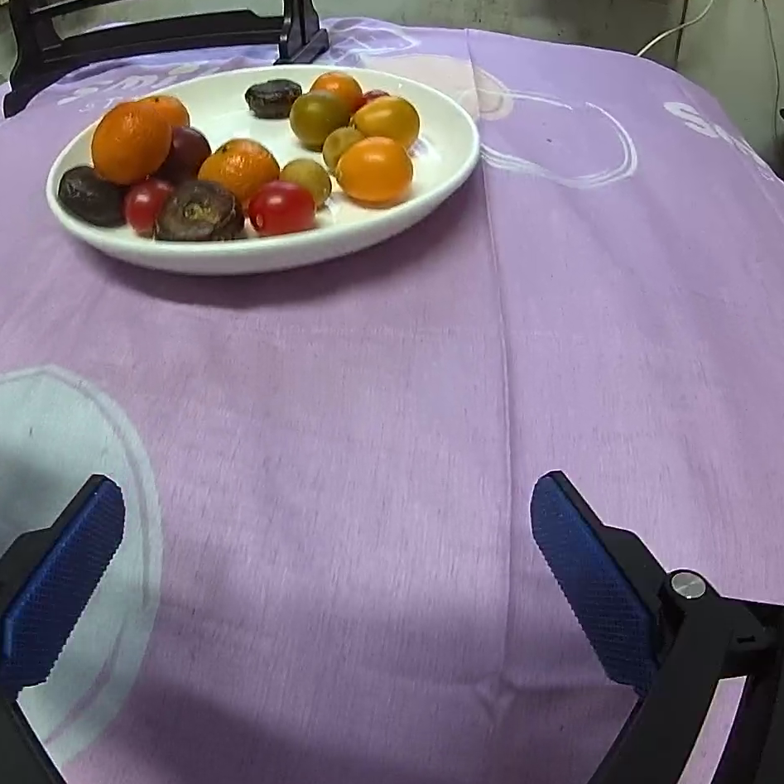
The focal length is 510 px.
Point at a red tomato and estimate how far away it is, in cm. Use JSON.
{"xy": [282, 205], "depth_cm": 22.7}
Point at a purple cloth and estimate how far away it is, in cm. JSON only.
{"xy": [369, 661], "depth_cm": 12.2}
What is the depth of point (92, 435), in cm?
17.9
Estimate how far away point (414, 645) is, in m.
0.124
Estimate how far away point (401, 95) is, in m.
0.333
